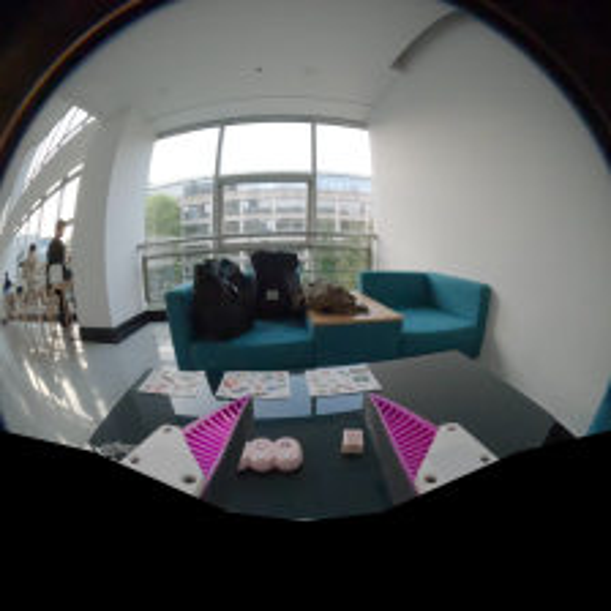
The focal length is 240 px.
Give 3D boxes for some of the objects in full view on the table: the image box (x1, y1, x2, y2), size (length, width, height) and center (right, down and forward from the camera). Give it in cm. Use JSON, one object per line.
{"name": "small pink box", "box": [341, 428, 363, 453], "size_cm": [4.4, 4.1, 3.2], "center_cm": [9.2, 27.7, 42.0]}

